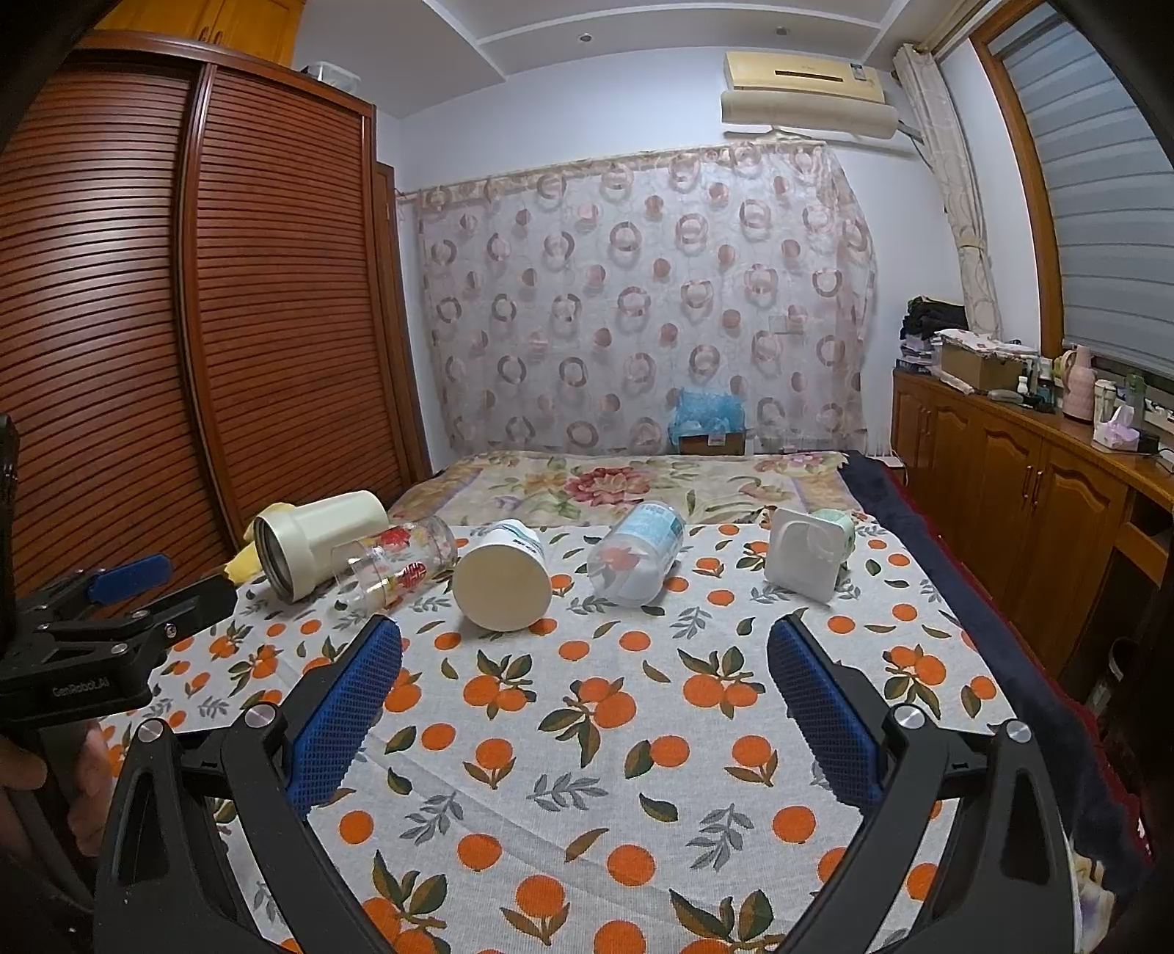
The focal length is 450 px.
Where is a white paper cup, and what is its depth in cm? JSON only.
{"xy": [499, 581], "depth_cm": 30.9}
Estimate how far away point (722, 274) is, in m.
1.873
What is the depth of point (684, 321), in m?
2.002
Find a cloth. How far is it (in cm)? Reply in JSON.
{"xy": [532, 488], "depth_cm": 137.6}
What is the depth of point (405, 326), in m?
2.037
